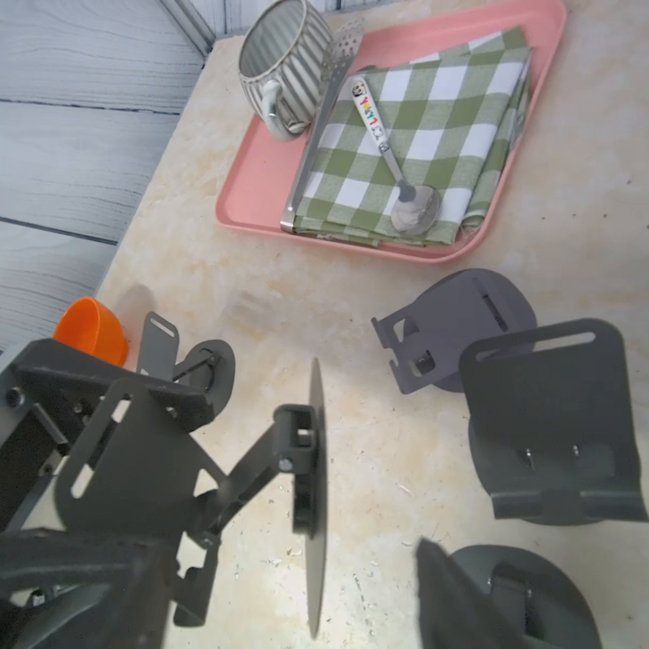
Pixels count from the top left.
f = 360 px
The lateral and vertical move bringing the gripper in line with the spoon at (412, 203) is 9.1 centimeters to the right and 5.2 centimeters up.
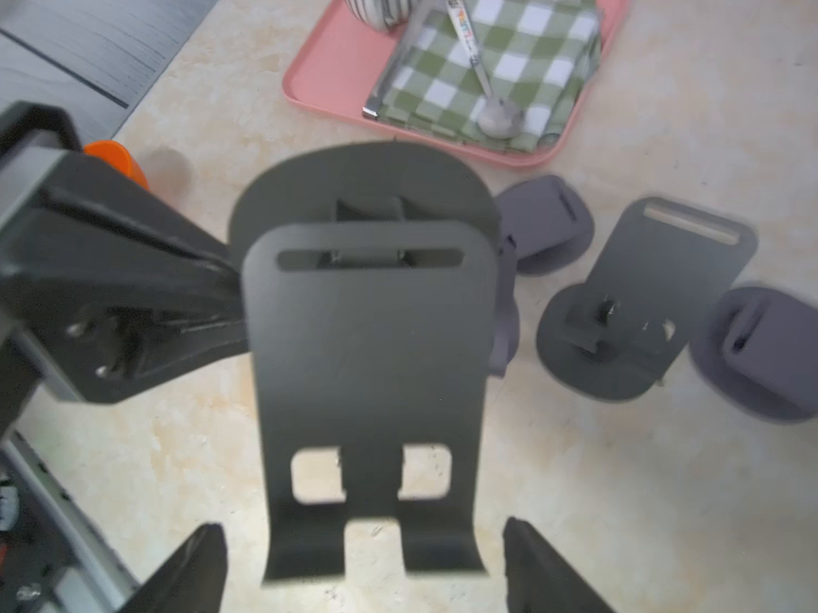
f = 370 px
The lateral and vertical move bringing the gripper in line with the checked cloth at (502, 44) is 12.3 centimeters to the right and 14.9 centimeters up.
